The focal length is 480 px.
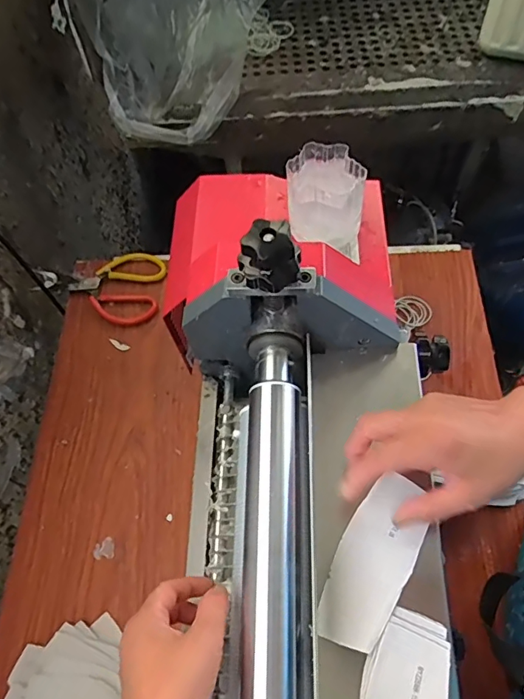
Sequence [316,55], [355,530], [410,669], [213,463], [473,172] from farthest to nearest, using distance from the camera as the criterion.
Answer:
[473,172] > [316,55] > [213,463] > [355,530] > [410,669]

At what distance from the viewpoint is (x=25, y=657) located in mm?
502

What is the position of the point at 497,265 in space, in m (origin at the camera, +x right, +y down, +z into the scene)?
(0.570, -0.194, 1.149)

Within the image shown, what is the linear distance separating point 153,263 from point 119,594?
46.7 centimetres

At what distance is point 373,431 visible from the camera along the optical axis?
34.3cm

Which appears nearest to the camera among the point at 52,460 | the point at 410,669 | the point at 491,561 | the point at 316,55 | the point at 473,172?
the point at 410,669

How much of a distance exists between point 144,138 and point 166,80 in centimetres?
19.4

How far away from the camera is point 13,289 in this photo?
815mm

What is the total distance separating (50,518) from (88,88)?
59.9 cm

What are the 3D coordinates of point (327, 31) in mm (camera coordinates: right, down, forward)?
(119, -552, 901)

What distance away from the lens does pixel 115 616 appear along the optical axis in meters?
0.52

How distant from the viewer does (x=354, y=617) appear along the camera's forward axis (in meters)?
0.34

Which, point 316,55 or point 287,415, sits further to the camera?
point 316,55

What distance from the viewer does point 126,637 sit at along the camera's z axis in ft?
1.04

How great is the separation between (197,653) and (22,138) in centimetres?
90.6

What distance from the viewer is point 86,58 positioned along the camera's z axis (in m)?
0.73

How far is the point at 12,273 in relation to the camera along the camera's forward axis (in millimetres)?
809

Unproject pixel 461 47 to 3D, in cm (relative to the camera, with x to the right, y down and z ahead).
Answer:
(33.8, -50.1, 84.3)

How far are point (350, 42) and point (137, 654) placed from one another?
955mm

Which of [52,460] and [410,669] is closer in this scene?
[410,669]

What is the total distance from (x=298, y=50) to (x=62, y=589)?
89.9 cm

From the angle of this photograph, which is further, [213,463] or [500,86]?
[500,86]

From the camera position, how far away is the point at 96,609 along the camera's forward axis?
52.5 centimetres
